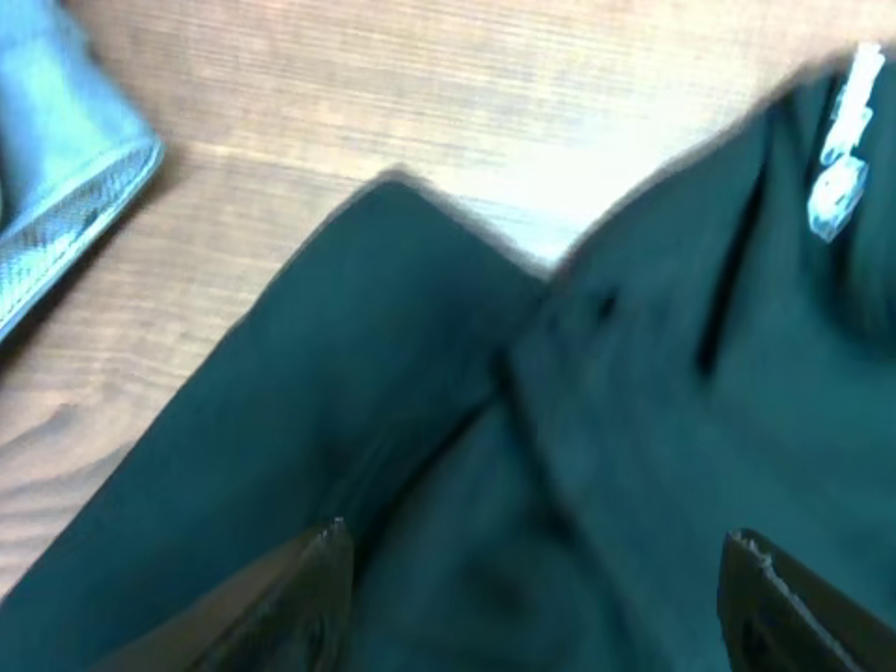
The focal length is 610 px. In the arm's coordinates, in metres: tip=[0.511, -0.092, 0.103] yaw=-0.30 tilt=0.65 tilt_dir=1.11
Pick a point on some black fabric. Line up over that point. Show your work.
Black fabric: at (855, 394)
Going straight down, the gripper lands at: (498, 500)
Gap right in the image: about 0.125 m
Gap up in the image: about 0.036 m
Image right, in the arm's axes = (cos(yaw), sin(yaw)) = (cos(-0.30), sin(-0.30)) = (0.955, -0.296)
Image up, in the arm's axes = (-sin(yaw), cos(yaw)) = (0.296, 0.955)
Move = gap right * image right + gap up * image up = 0.125 * (0.955, -0.296) + 0.036 * (0.296, 0.955) = (0.130, -0.003) m
Target = tip + move = (0.511, -0.092) + (0.130, -0.003) = (0.641, -0.095) m
Length of the move = sqrt(0.130^2 + (-0.003)^2) = 0.130 m
Already lined up (within 0.02 m)? 0.130 >= 0.02, so no
